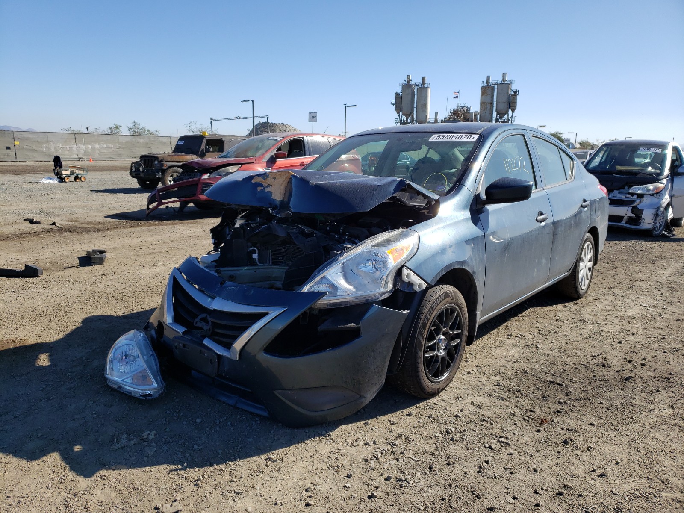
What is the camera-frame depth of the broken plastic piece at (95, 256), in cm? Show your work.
Edges: (86, 255), (106, 255)
Real size parallel to the image plane ≈ 26.5 cm
Size in the image = 106 - 86 = 20 px
Focal length ≈ 490 px
Depth = focal length × real size / size in the image = 490 × 26.5 / 20 = 649.2 cm
